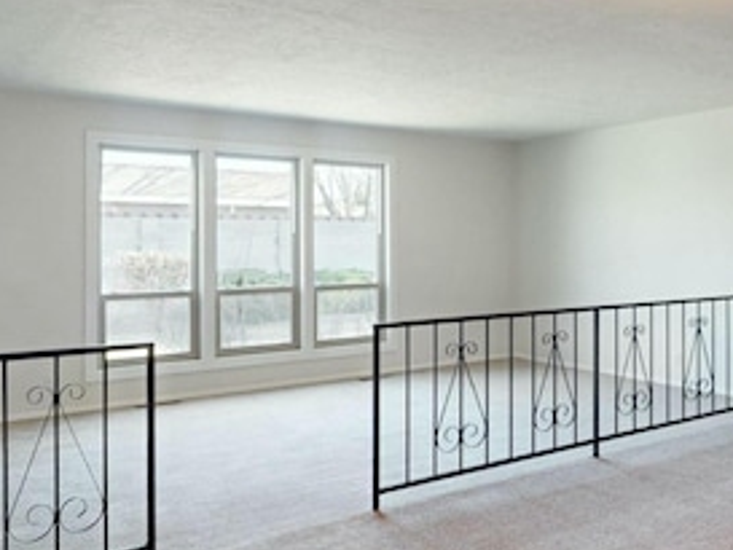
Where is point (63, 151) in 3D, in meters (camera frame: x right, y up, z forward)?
(-2.29, 0.97, 6.44)

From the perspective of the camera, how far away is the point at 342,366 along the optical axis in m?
7.75

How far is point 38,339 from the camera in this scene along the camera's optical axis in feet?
21.0

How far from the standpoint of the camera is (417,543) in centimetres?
349

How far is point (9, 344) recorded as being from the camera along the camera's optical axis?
20.7 feet

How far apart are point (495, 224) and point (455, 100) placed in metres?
2.67

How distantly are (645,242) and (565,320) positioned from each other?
4.54 feet

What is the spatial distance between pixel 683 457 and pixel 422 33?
2893 mm

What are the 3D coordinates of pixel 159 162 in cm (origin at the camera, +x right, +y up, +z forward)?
(-169, 96, 691)

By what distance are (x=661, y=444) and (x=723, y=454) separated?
15.9 inches

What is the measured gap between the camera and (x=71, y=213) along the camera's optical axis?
21.3ft

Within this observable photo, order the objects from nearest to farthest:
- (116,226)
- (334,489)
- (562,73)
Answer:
(334,489)
(562,73)
(116,226)

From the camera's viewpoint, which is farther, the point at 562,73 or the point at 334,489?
the point at 562,73

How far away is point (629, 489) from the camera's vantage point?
4.05 metres

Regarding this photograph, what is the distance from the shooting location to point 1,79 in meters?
5.78

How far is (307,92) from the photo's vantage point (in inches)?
235

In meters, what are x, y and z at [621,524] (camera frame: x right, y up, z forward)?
(1.19, -1.14, 3.58)

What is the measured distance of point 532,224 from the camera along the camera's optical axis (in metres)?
8.52

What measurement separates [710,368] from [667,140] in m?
2.09

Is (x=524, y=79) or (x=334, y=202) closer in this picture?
(x=524, y=79)

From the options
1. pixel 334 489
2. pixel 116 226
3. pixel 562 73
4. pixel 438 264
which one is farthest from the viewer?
pixel 438 264

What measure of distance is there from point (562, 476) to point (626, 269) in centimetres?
363

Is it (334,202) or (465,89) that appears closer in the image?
(465,89)
